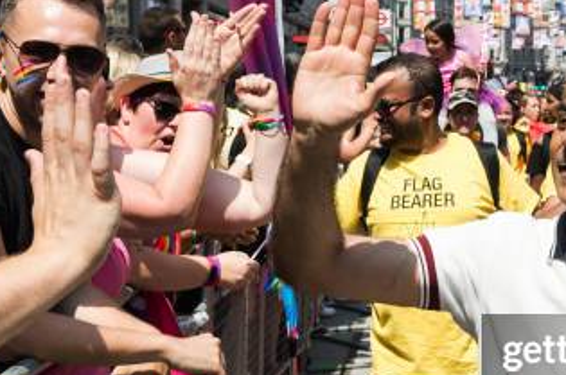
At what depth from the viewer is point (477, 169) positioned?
4481 mm

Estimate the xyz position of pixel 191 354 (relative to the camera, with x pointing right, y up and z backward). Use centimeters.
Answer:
(-22, -40, -282)

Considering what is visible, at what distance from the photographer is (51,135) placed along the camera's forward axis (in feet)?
5.83

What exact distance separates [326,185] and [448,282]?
1.30 feet

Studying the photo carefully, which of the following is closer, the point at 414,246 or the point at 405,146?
the point at 414,246

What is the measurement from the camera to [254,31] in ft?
11.7

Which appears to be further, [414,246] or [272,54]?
[272,54]

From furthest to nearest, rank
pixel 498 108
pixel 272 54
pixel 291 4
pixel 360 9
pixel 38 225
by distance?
pixel 291 4 > pixel 498 108 > pixel 272 54 > pixel 360 9 > pixel 38 225

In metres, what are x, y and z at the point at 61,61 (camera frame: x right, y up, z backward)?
(-0.55, 0.31, -2.99)

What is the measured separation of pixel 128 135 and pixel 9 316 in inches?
106

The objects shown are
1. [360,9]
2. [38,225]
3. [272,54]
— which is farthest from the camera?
[272,54]

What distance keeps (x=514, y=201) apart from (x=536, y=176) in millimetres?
2527

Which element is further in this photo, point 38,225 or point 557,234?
point 557,234

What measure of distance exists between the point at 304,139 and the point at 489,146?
2543mm

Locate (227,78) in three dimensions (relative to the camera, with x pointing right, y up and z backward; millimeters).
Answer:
(-161, 319, -3444)

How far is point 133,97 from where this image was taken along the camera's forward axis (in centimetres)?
430

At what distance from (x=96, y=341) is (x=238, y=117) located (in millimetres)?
4747

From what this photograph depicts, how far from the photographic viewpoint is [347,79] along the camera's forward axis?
2.19 meters

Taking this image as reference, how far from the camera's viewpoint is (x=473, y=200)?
4406 millimetres

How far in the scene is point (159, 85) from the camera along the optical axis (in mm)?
4293

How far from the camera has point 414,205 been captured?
4.41 metres

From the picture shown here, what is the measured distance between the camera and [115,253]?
3.15 metres

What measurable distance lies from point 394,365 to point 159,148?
119 centimetres
